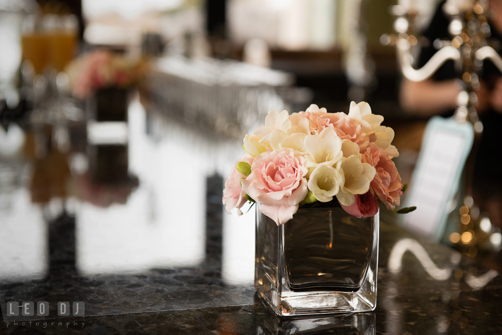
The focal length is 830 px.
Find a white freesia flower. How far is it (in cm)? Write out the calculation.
Location: (374, 127)
Edges: (352, 101), (397, 156)
Size in pixels = sqrt((397 - 352)^2 + (156 - 101)^2) = 71 px
Physical size: about 6.0 cm
Distance from the camera = focal length * physical size / size in pixels = 830 * 6.0 / 71 = 70.1 cm
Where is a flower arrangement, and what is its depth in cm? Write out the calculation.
Location: (317, 164)
Edges: (229, 175), (398, 154)
Size in pixels = sqrt((398 - 229)^2 + (175 - 154)^2) = 170 px
Physical size: about 13.8 cm
Distance from the camera = focal length * physical size / size in pixels = 830 * 13.8 / 170 = 67.4 cm
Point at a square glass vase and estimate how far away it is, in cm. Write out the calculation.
Location: (317, 263)
Edges: (254, 265), (377, 261)
Size in pixels = sqrt((377 - 254)^2 + (265 - 261)^2) = 123 px
Physical size: about 10.3 cm
Distance from the camera = focal length * physical size / size in pixels = 830 * 10.3 / 123 = 69.5 cm
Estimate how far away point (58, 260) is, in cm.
85.9
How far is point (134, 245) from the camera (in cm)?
90.6
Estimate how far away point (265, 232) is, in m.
0.725
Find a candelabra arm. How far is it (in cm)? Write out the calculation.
Location: (429, 65)
Edges: (400, 62), (499, 57)
Size in pixels = sqrt((499 - 400)^2 + (62 - 57)^2) = 99 px
Physical size: about 13.5 cm
Distance from the camera = focal length * physical size / size in pixels = 830 * 13.5 / 99 = 113.2 cm
